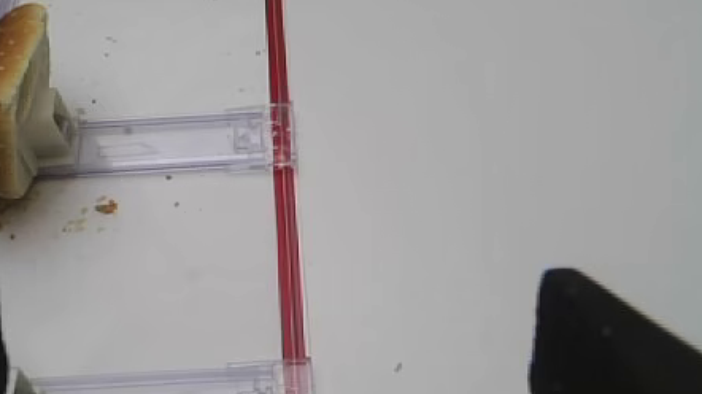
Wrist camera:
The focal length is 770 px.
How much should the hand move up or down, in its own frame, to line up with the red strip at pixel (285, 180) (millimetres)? It's 102 mm down in the gripper's frame.
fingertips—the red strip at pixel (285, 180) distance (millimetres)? It measures 273 mm.
